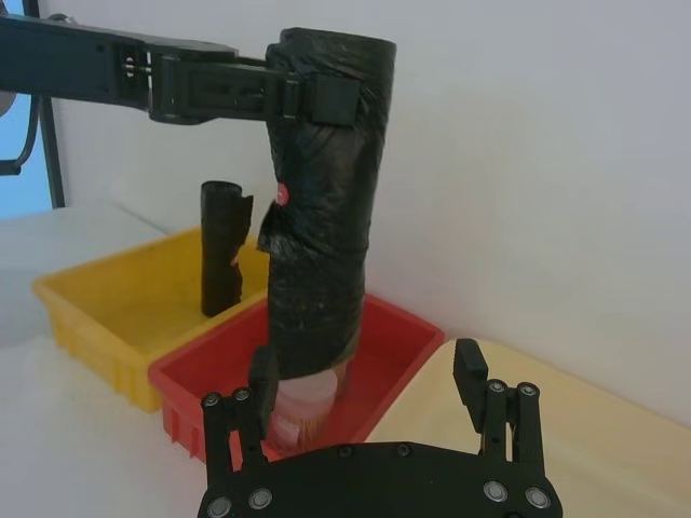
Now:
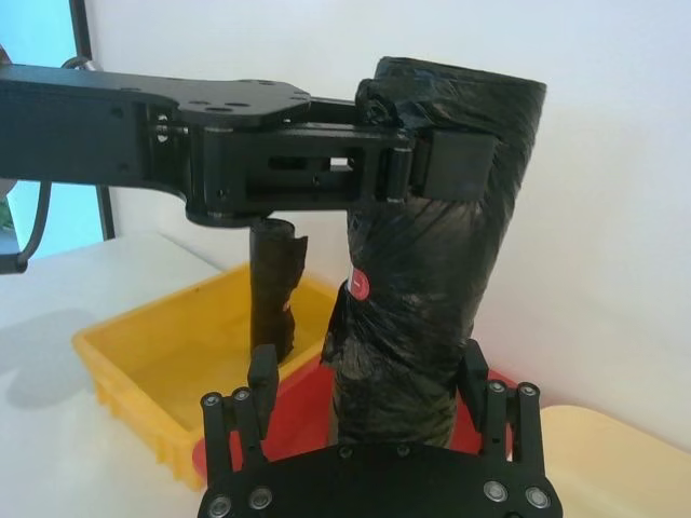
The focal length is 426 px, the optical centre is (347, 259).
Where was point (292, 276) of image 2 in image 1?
[239, 232]
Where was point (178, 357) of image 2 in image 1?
[132, 309]
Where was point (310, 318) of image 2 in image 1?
[255, 276]
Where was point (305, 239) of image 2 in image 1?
[250, 198]
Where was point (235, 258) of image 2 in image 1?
[185, 223]
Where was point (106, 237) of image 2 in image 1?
[55, 206]
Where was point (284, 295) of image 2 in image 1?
[232, 250]
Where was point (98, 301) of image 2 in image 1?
[51, 260]
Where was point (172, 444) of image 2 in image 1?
[128, 366]
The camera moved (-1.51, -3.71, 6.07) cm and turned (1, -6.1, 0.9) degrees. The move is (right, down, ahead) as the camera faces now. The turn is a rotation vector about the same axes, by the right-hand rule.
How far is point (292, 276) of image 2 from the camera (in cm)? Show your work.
Match in image 1: (239, 232)
Lens distortion: small
With the camera's turn undone = (239, 232) rotated by (-1, 6.1, -0.9) degrees = (286, 241)
Disparity in y = 241 - 276 = -35 px
Pixels from centre = 241 - 259 = -18 px
Depth = (focal length · move down - pixels from centre · move ahead) / disparity = (426 · (-3.71) - (-18) · 6.07) / (-35) = (-1580.46 - (-109.26)) / (-35) = -1471.2 / (-35) = 42.0 cm
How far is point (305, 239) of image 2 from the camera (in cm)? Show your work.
Match in image 1: (250, 198)
Lens distortion: small
With the camera's turn undone = (250, 198) rotated by (-1, 6.1, -0.9) degrees = (296, 208)
Disparity in y = 208 - 239 = -31 px
Pixels from centre = 208 - 259 = -51 px
Depth = (focal length · move down - pixels from centre · move ahead) / disparity = (426 · (-3.71) - (-51) · 6.07) / (-31) = (-1580.46 - (-309.57)) / (-31) = -1270.89 / (-31) = 41.0 cm
